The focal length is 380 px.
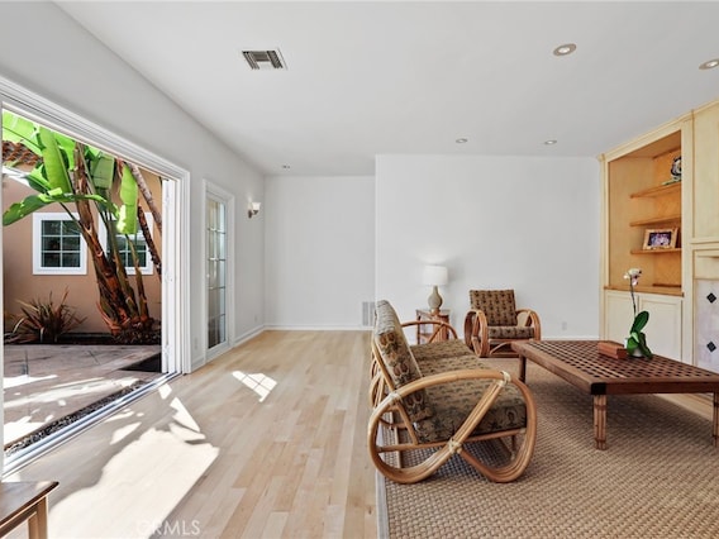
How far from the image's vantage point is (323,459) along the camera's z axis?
7.40 ft

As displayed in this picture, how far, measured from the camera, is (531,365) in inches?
169

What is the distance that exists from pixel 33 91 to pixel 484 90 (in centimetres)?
322

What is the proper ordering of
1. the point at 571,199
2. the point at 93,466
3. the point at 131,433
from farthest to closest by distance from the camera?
the point at 571,199
the point at 131,433
the point at 93,466

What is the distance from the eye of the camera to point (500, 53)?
9.04 ft

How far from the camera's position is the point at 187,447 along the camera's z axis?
2431 mm

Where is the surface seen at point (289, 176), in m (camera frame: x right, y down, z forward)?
(-1.23, -1.65, 6.80)

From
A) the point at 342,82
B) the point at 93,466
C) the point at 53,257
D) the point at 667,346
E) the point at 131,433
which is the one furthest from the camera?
the point at 53,257

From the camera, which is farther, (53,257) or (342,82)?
(53,257)

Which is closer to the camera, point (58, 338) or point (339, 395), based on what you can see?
point (339, 395)

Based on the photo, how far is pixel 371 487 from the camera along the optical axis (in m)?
1.97

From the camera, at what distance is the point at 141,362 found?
14.8ft

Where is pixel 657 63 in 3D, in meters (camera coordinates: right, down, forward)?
(2.29, -1.58, 2.83)

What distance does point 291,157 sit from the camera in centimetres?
560

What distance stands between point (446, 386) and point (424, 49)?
2332 mm

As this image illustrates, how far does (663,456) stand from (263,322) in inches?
226

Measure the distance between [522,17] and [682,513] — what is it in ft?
9.22

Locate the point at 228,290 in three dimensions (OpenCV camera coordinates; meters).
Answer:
(-1.80, 0.29, 5.35)

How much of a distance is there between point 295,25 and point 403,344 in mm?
2125

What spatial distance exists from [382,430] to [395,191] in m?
3.63

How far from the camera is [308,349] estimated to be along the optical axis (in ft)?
16.9

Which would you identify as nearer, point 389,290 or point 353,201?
point 389,290

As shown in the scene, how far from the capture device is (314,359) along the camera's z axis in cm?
462
